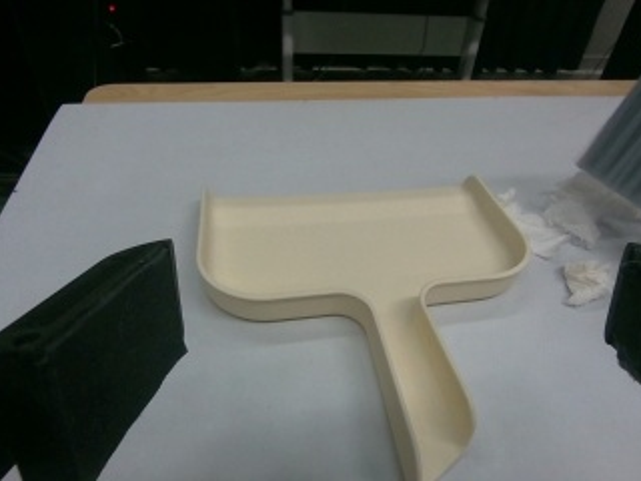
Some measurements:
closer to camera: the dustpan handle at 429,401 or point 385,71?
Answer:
the dustpan handle at 429,401
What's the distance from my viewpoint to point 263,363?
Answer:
190 mm
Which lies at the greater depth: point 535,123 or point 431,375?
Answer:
point 535,123
